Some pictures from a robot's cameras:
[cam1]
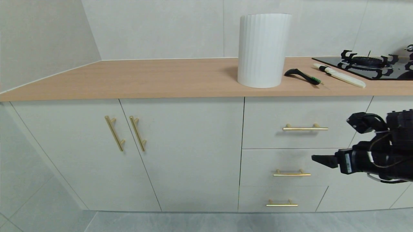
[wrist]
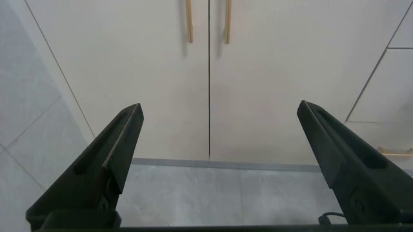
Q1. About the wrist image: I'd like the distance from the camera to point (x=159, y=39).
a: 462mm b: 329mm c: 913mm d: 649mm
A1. a

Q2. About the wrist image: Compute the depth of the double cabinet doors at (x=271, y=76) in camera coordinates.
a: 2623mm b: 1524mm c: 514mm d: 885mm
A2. c

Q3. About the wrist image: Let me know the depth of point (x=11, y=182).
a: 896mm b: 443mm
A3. b

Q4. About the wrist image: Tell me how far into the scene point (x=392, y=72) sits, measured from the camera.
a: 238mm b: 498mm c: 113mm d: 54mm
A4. b

